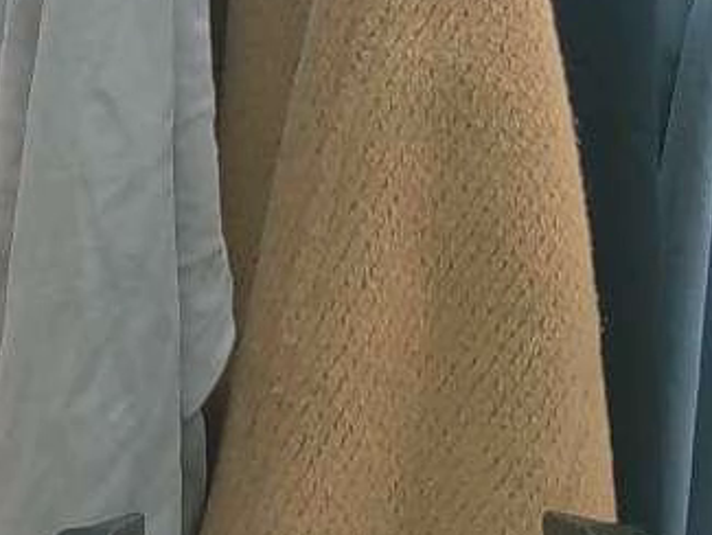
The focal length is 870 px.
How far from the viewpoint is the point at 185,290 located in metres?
0.27

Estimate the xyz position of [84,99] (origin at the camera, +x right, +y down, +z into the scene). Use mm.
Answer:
(-77, -47, 244)

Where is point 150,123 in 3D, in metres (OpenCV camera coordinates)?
(-0.060, -0.041, 0.251)

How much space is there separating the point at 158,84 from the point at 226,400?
10.6 cm

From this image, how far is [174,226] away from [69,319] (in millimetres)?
42

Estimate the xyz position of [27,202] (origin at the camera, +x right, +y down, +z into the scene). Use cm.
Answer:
(-9.6, -1.9, 24.7)

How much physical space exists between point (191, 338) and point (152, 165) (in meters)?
0.06

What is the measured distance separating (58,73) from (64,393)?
9.2 cm

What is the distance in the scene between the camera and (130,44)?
0.25 m

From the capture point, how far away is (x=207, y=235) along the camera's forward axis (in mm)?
275

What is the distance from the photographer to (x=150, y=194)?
253 mm

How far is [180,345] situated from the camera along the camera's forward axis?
26.8 cm

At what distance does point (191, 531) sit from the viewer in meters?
0.28

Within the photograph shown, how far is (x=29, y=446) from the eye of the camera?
248 mm

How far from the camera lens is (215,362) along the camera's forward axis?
277 mm

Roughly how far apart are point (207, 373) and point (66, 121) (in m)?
0.09

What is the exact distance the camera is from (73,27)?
0.795 ft
